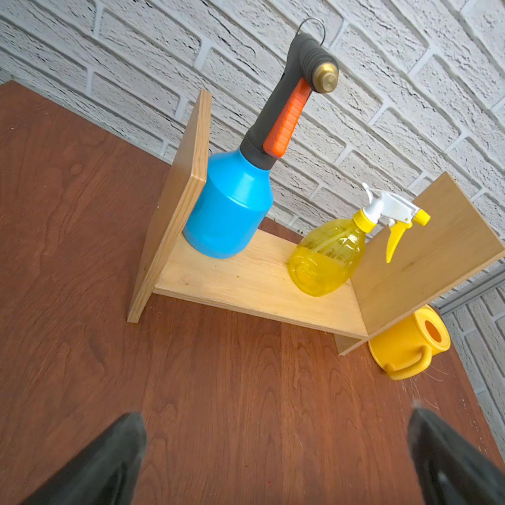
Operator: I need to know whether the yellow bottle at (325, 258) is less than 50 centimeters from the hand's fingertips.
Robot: Yes.
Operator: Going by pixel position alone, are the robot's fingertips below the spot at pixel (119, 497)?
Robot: No.
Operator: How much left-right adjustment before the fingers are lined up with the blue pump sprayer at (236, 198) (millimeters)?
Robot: 47 millimeters left.
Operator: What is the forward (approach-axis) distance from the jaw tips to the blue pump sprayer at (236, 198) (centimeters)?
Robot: 24.3 centimeters.
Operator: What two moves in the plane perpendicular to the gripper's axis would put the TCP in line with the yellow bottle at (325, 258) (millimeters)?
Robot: 66 millimeters right; 91 millimeters down.
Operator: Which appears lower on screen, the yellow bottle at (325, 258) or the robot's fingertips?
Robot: The robot's fingertips.
